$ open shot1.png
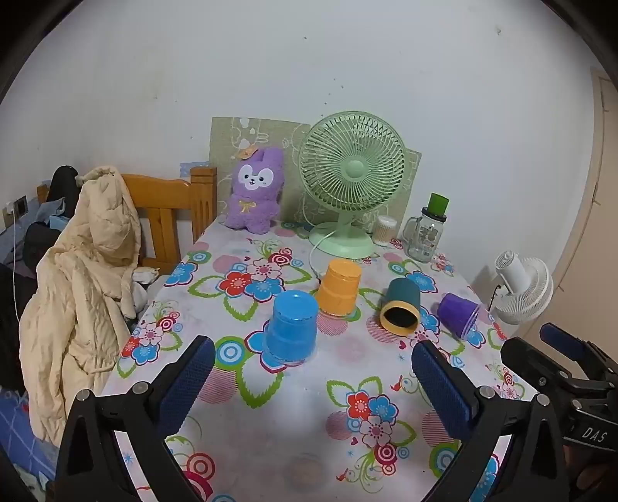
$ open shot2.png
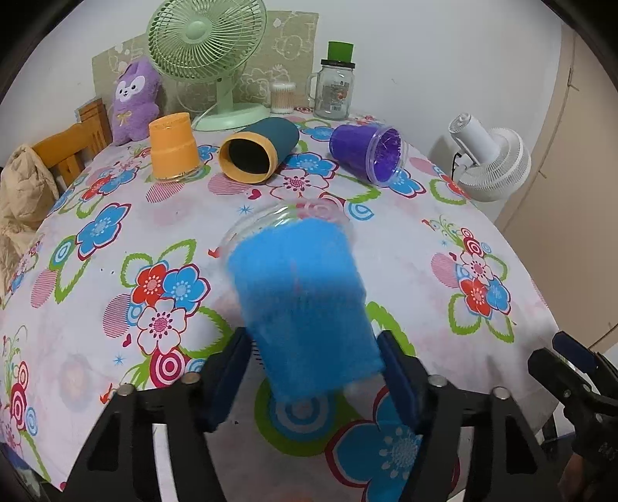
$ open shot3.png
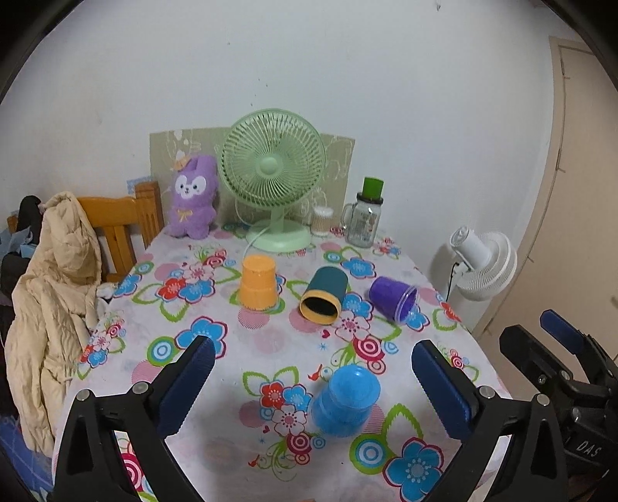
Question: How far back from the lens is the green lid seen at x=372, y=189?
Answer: ~0.571 m

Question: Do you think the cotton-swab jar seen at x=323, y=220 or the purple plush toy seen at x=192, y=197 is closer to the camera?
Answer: the purple plush toy

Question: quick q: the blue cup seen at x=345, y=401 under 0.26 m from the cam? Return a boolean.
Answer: true

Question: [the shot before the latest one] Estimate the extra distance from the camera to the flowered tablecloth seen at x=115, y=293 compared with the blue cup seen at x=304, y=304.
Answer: ~0.055 m

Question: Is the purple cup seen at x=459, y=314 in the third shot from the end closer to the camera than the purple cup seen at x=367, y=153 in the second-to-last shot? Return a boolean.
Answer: false

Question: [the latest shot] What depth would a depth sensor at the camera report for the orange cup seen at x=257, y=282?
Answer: ~0.367 m

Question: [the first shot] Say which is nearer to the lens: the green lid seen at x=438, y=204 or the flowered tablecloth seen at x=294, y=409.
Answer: the flowered tablecloth

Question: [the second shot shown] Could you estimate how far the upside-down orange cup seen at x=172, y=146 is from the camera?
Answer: ~0.215 m

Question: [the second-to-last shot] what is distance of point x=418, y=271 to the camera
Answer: ~0.184 m

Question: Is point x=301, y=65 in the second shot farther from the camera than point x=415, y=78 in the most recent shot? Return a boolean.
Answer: false

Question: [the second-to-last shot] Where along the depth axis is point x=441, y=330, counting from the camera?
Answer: ~0.150 m

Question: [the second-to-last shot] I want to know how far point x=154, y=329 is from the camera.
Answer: ~0.133 m

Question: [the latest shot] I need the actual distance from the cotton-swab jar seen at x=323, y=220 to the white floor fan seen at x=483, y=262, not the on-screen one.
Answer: ~0.597 m

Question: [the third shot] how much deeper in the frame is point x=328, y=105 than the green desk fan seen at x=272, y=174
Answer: ~0.115 m

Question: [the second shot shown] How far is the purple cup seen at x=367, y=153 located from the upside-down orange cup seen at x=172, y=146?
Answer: ~0.223 m

